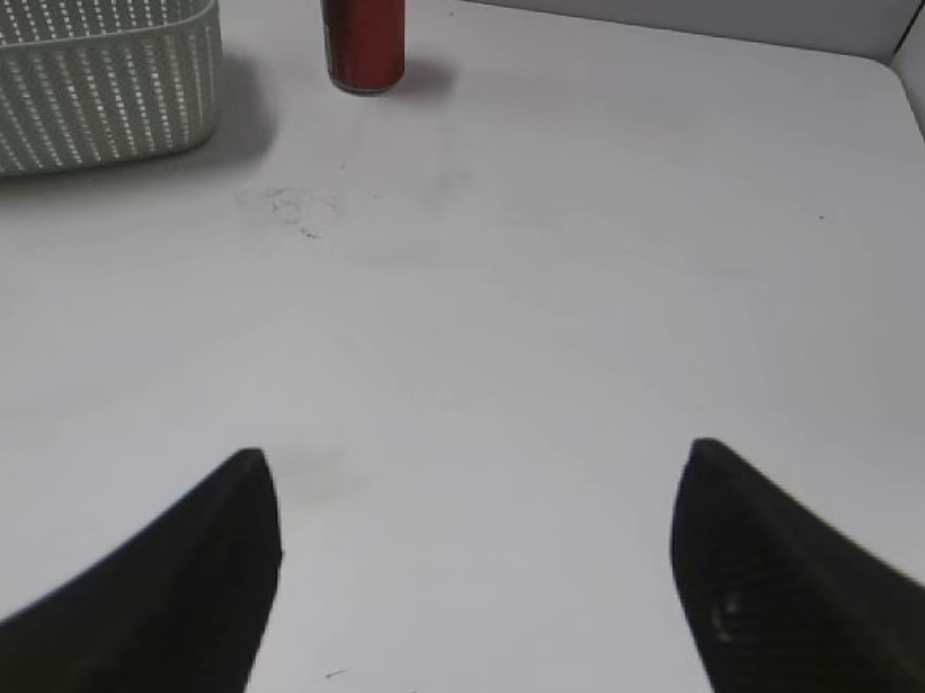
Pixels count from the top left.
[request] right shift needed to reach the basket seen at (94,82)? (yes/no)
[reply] No
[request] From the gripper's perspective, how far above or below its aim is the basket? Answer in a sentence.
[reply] The tool-frame vertical offset from the gripper line to the basket comes out to 0.031 m up.
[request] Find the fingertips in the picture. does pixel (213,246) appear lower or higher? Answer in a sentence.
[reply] Pixel (213,246) is higher in the picture.
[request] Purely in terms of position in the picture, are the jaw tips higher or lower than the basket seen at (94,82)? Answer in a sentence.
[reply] In the picture, the jaw tips appear lower than the basket seen at (94,82).
